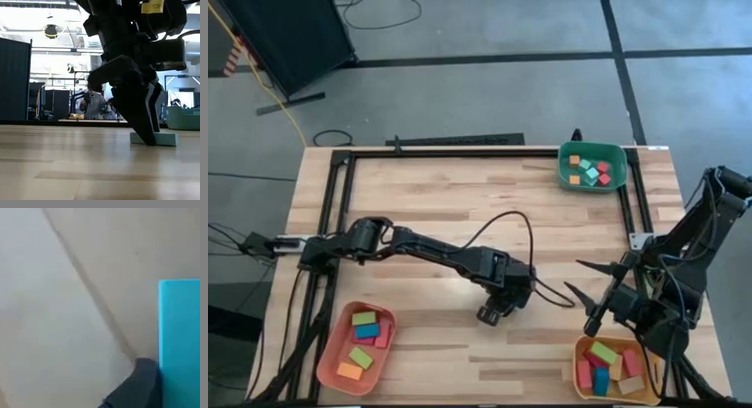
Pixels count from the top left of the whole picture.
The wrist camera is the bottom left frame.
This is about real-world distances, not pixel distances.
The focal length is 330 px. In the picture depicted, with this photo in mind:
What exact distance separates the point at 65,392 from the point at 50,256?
4.5cm

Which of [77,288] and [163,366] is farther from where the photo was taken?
[77,288]

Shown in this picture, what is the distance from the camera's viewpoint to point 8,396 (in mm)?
119

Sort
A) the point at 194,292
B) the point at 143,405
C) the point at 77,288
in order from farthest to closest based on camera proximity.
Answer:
the point at 77,288 → the point at 194,292 → the point at 143,405

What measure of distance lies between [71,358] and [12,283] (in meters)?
0.032

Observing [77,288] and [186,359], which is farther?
[77,288]

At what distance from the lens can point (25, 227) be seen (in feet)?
0.387

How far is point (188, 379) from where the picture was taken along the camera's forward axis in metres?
0.091

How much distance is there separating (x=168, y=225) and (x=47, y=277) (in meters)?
0.044

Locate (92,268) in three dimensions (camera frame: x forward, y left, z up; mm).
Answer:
(113, 2, 13)

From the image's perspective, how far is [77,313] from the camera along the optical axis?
0.114 metres

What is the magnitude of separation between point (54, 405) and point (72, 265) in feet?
0.154

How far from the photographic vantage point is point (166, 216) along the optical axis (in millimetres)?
108

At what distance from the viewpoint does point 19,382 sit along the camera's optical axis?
118 mm

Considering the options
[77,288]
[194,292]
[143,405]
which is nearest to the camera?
[143,405]

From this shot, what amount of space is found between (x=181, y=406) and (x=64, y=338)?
0.045 metres

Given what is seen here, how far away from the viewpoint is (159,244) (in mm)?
108

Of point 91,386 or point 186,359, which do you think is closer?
point 186,359

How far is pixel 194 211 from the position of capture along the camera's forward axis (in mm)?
106

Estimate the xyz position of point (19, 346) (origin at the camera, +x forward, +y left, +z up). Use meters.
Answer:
(0.118, 0.026, -0.013)

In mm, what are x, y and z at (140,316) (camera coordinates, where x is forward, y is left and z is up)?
(109, -13, -3)

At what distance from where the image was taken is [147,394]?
0.255 ft
